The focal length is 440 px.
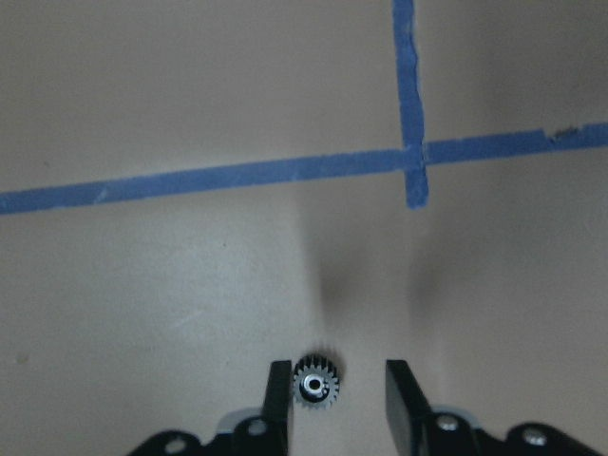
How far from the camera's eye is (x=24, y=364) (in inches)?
8.24

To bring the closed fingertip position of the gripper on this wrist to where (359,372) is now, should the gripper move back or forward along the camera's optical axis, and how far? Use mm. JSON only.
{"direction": "forward", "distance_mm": 41}

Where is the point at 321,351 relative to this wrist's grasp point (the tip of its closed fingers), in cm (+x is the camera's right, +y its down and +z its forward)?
(-0.5, -0.2, 4.1)

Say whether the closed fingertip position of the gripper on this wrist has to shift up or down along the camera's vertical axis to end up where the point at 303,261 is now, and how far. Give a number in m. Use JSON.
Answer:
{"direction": "up", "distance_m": 0.043}

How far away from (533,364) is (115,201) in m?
0.201

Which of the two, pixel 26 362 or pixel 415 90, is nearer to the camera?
pixel 415 90

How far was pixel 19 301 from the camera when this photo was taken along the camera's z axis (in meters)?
0.206

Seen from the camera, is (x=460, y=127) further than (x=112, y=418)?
No

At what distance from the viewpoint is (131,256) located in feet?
0.661

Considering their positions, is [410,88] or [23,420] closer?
[410,88]

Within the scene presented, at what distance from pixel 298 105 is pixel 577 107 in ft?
0.386

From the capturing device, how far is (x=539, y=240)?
192mm

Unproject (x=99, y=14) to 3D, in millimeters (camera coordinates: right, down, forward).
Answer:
(-90, -93, 192)

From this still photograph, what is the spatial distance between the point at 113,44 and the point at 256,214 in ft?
0.318

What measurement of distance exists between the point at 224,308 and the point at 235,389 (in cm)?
3.8

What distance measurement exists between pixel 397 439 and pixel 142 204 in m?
0.142

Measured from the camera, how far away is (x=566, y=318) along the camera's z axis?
0.638 feet

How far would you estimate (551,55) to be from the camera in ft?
0.604

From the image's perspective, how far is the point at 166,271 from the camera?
201 mm

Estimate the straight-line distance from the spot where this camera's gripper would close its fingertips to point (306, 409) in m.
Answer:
0.053

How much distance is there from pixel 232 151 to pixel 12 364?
0.147 m

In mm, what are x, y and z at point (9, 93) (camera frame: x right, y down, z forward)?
(-133, -61, 197)

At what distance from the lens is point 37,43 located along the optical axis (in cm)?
19.5

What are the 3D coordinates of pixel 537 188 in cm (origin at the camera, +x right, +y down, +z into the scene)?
(9.9, -1.7, 19.0)

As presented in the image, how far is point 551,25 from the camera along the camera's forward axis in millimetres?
183
